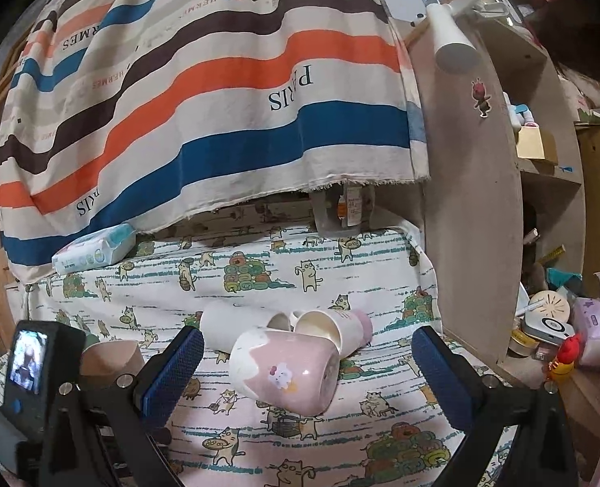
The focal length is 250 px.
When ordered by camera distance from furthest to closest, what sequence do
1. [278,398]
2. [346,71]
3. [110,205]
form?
[110,205]
[346,71]
[278,398]

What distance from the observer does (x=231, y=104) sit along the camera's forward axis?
0.335m

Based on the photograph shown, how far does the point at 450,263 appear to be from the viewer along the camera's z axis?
0.327 metres

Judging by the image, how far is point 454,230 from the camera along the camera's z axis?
1.021 feet

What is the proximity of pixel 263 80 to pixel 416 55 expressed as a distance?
261mm

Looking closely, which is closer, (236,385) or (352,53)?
(236,385)

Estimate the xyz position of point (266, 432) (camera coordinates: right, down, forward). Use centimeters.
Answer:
(-3.4, 18.0, 18.8)

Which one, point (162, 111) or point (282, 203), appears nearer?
point (162, 111)

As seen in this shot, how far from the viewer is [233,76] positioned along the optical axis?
32.8 centimetres

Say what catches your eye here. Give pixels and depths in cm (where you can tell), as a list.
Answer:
- beige cup [113, 358]
- cream-and-pink cup [332, 326]: 29.3 cm
- striped cloth [211, 102]: 32.2 cm
- white cup [235, 326]: 30.8 cm

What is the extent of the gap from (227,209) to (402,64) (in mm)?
447

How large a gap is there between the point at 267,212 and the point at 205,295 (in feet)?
0.758

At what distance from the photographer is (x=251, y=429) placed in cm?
19.2

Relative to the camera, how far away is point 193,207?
343 mm

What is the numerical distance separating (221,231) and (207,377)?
0.969 ft

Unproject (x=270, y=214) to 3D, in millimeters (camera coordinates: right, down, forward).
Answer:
(-64, -62, 535)

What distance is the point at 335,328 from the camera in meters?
0.289

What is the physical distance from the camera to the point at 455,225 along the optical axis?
30.7 cm
